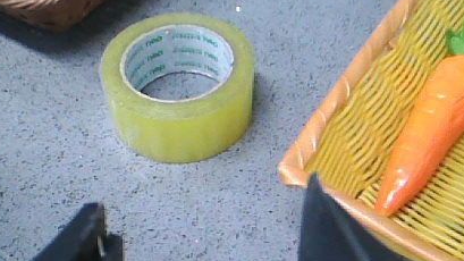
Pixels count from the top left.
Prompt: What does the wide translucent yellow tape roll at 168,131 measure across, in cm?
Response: 10.3 cm or so.

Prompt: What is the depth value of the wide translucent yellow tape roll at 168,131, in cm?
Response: It's about 37.3 cm away.

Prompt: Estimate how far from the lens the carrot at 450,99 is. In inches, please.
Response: 14.6 in.

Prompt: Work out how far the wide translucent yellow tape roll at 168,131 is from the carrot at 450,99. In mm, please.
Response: My estimate is 187 mm.

